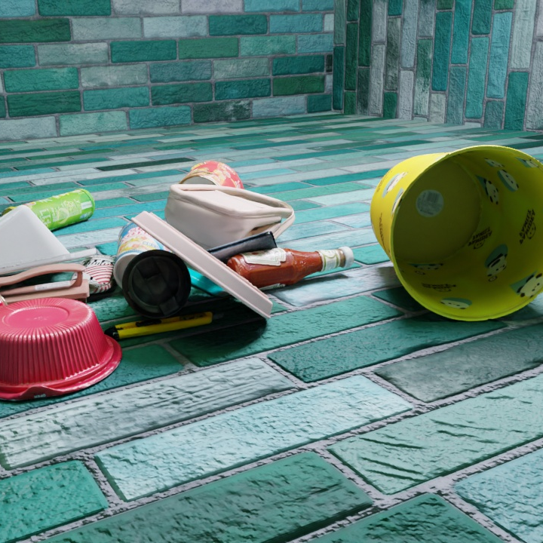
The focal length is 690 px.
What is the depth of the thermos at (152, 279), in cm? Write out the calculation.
Edge pixels: (121, 283), (191, 283)
Real span parallel to the image plane ≈ 9.7 cm
Span in pixels = 191 − 121 = 70 px
Distance from the camera = focal length × real span / span in pixels = 690 × 9.7 / 70 = 95.6 cm
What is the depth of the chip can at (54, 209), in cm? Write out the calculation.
Edge pixels: (37, 217), (94, 200)
Real span parallel to the image plane ≈ 12.6 cm
Span in pixels = √((94 − 37)² + (217 − 200)²) = 59 px
Distance from the camera = focal length × real span / span in pixels = 690 × 12.6 / 59 = 147.4 cm
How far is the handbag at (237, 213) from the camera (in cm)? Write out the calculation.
Edge pixels: (165, 203), (293, 221)
Real span parallel to the image plane ≈ 23.1 cm
Span in pixels = √((293 − 165)² + (221 − 203)²) = 129 px
Distance from the camera = focal length × real span / span in pixels = 690 × 23.1 / 129 = 123.6 cm
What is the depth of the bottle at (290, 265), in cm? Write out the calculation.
Edge pixels: (233, 270), (353, 253)
Real span parallel to the image plane ≈ 18.9 cm
Span in pixels = √((353 − 233)² + (270 − 253)²) = 121 px
Distance from the camera = focal length × real span / span in pixels = 690 × 18.9 / 121 = 107.8 cm
